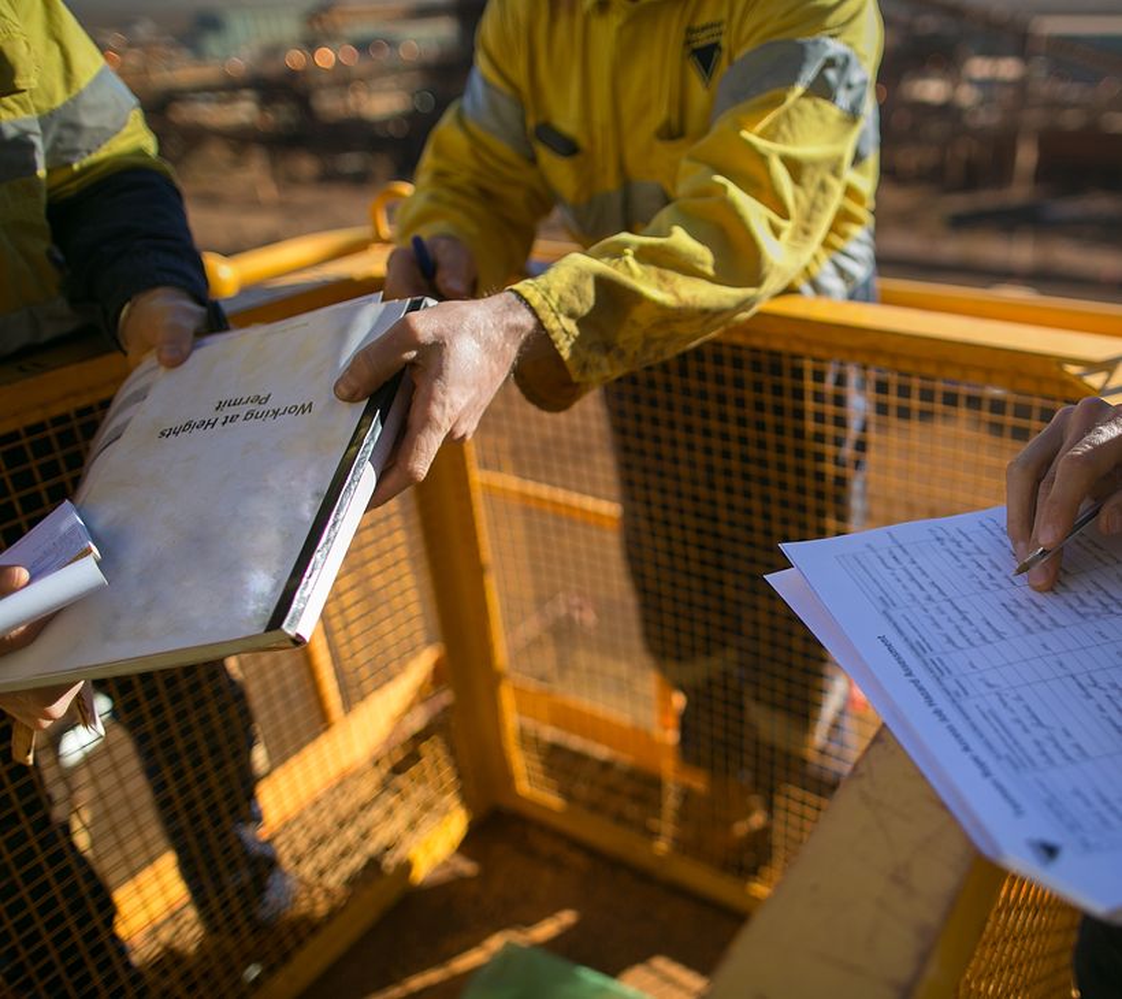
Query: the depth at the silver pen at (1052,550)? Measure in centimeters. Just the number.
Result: 74.6
